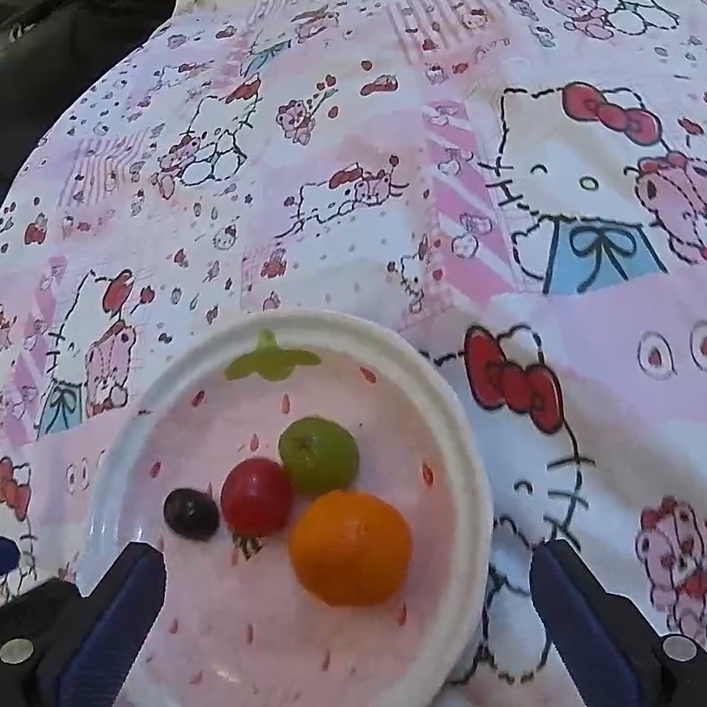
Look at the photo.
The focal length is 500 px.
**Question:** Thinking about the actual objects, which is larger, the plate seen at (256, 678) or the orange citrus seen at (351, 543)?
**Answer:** plate

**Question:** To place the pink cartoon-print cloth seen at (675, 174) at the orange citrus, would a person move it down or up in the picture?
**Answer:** down

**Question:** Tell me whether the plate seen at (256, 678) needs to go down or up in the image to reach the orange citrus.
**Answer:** up

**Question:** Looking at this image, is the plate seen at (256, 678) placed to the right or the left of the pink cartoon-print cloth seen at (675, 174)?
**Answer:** left

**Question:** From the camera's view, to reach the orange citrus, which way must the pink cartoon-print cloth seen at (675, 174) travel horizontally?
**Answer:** left

